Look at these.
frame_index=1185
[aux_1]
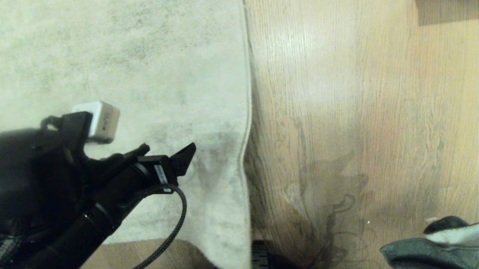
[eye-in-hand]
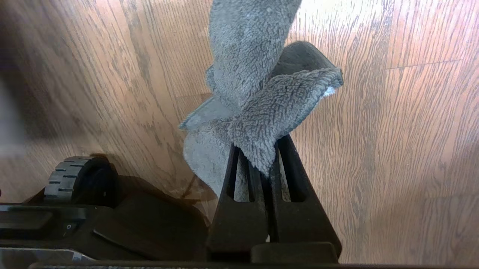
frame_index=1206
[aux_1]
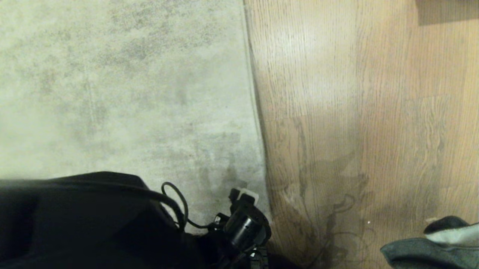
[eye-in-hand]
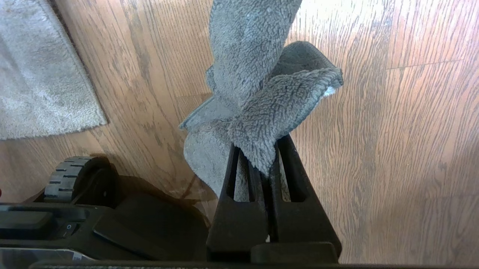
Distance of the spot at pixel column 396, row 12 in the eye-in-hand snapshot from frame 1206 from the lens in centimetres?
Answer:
It's 37.4 centimetres away.
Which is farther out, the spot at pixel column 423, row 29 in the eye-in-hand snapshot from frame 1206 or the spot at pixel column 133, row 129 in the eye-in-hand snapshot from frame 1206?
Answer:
It would be the spot at pixel column 133, row 129 in the eye-in-hand snapshot from frame 1206.
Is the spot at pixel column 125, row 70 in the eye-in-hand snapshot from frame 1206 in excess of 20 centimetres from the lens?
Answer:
yes
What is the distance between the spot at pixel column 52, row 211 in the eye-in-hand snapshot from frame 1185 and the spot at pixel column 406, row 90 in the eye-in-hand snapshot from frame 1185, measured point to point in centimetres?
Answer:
That's roughly 61.5 centimetres.
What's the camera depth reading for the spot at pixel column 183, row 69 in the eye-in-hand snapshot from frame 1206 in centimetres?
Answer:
43.3 centimetres.
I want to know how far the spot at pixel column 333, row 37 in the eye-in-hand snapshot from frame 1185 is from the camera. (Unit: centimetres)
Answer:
The depth is 39.0 centimetres.
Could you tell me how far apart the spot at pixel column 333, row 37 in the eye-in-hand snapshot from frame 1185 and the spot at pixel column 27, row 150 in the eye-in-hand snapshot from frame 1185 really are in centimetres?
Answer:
They're about 66.5 centimetres apart.
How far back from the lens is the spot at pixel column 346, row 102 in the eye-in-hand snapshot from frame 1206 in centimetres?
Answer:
44.0 centimetres.
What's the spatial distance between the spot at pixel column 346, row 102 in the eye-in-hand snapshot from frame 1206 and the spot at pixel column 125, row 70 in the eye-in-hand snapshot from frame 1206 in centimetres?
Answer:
Best guess: 40.6 centimetres.
